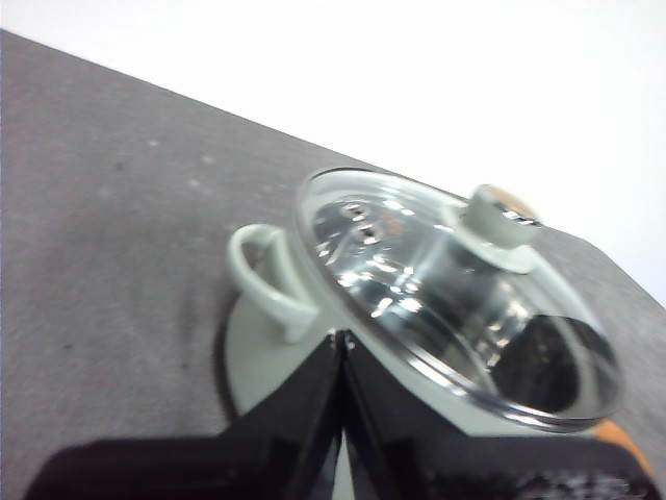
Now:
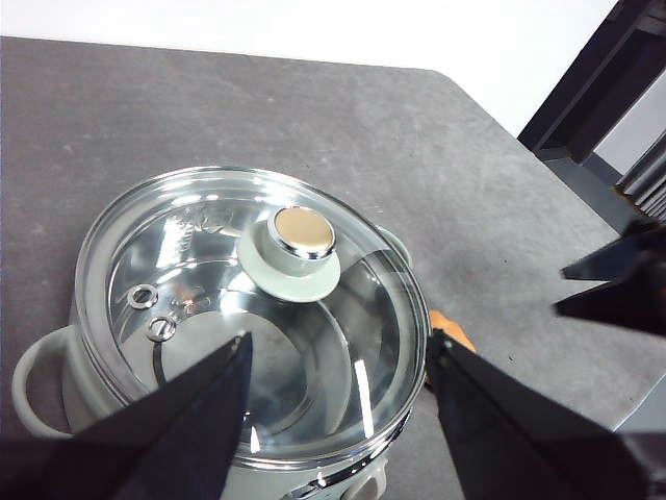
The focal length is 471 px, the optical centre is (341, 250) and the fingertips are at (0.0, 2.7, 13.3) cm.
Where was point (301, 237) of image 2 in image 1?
[511, 205]
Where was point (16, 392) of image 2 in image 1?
[234, 249]
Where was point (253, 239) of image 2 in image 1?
[457, 212]
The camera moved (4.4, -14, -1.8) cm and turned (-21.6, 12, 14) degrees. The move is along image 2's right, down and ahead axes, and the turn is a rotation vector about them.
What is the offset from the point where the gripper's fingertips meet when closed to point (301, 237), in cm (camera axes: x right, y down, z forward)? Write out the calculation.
In image 1: (511, 205)
Lens distortion: small
With the camera's turn undone = (511, 205) rotated by (21.6, -12, -14) degrees = (380, -15)
Disparity in y = -15 − 237 = -252 px
Pixels from centre = -15 − 250 = -265 px
Depth = (focal length × move down − pixels from centre × move ahead) / disparity = (471 × (-14) − (-265) × (-1.8)) / (-252) = (-6594 − 477) / (-252) = -7071 / (-252) = 28.1 cm
Right of the camera = (x − centre x) × depth / focal length = (301 − 341) × 28.1 / 471 = -2.4 cm
Down from the camera = (y − centre y) × depth / focal length = (237 − 250) × 28.1 / 471 = -0.8 cm
From the fingertips = (right, down, depth) − fingertips = (-2.4, -0.8, 28.1) − (0.0, 2.7, 13.3) = (-2.4, -3.5, 14.8) cm
Would closing now pinch that exact spot? no
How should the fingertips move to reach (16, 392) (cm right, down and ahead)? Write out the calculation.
In image 1: (234, 249)
Lens distortion: small
With the camera's turn undone = (234, 249) rotated by (21.6, -12, -14) degrees = (92, 101)
Disparity in y = 101 − 392 = -291 px
Pixels from centre = 101 − 250 = -149 px
Depth = (focal length × move down − pixels from centre × move ahead) / disparity = (471 × (-14) − (-149) × (-1.8)) / (-291) = (-6594 − 268.2) / (-291) = -6862.2 / (-291) = 23.6 cm
Right of the camera = (x − centre x) × depth / focal length = (16 − 341) × 23.6 / 471 = -16.3 cm
Down from the camera = (y − centre y) × depth / focal length = (392 − 250) × 23.6 / 471 = 7.1 cm
From the fingertips = (right, down, depth) − fingertips = (-16.3, 7.1, 23.6) − (0.0, 2.7, 13.3) = (-16.3, 4.4, 10.3) cm
Would closing now pinch that exact spot? no
